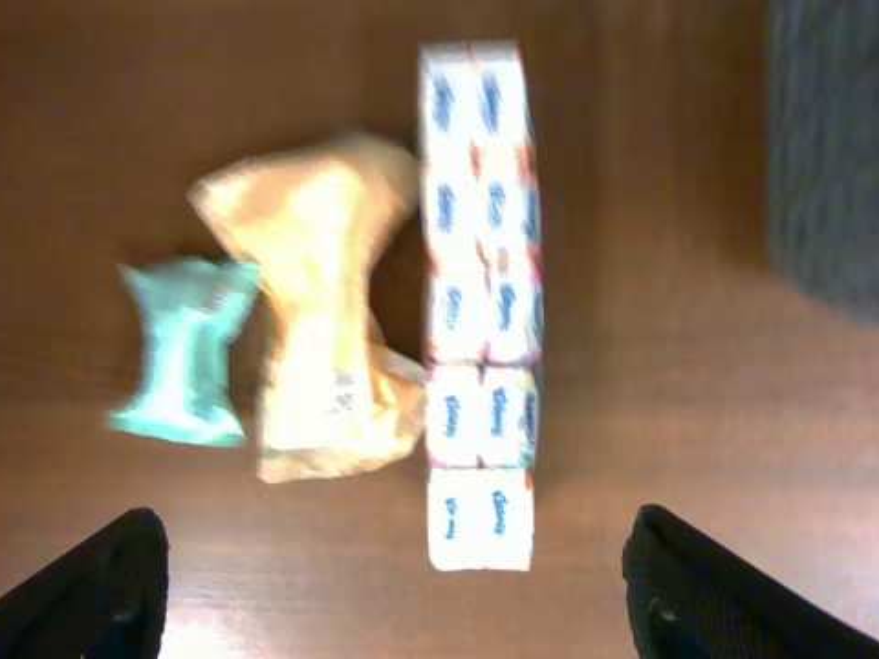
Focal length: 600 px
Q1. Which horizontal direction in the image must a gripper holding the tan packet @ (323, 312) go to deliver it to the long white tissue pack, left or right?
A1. Right

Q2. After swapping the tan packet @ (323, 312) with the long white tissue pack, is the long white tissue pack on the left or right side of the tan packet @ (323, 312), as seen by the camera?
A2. Left

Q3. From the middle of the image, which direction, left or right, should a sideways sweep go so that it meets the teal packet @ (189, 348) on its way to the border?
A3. Left

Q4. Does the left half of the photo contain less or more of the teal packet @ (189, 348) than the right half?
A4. More

